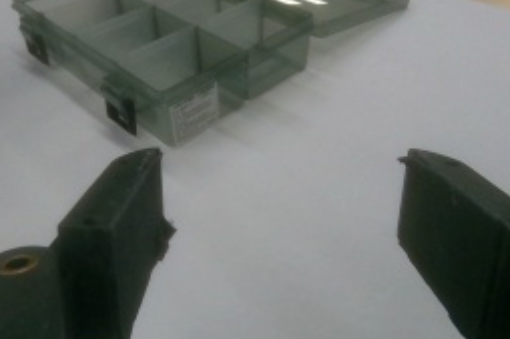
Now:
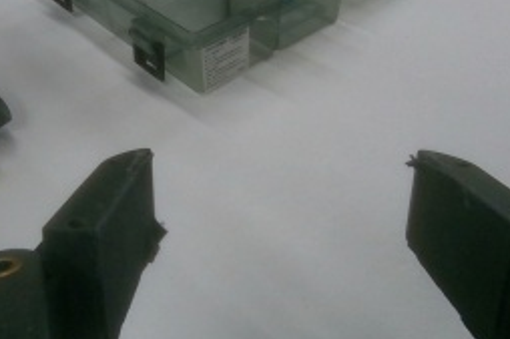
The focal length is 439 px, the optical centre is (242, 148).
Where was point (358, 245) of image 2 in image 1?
[324, 301]
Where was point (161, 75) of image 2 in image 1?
[133, 129]
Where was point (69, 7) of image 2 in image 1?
[45, 60]
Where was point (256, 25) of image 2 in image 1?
[223, 79]
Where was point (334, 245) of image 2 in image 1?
[300, 302]
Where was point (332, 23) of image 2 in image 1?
[301, 70]
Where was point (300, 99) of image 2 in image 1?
[269, 150]
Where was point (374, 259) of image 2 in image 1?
[339, 315]
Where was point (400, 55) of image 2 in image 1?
[367, 101]
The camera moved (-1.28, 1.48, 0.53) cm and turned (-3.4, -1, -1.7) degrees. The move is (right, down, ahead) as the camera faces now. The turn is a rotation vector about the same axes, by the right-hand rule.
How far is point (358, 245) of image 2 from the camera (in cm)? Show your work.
In image 1: (324, 301)
Lens distortion: small
With the camera's turn undone = (324, 301) rotated by (3.4, 1, 1.7) degrees = (326, 275)
Shift in x = 326 - 358 = -32 px
Pixels from centre = 326 - 242 = 84 px
Depth = (focal length * move right - pixels from centre * move ahead) / shift = (439 * (-1.28) - 84 * 0.53) / (-32) = (-561.92 - 44.52) / (-32) = -606.44 / (-32) = 19.0 cm
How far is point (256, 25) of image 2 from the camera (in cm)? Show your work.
In image 1: (223, 79)
Lens distortion: small
With the camera's turn undone = (223, 79) rotated by (3.4, 1, 1.7) degrees = (233, 52)
Shift in y = 52 - 25 = 27 px
Pixels from centre = 52 - 148 = -96 px
Depth = (focal length * move down - pixels from centre * move ahead) / shift = (439 * 1.48 - (-96) * 0.53) / 27 = (649.72 - (-50.88)) / 27 = 700.6 / 27 = 25.9 cm
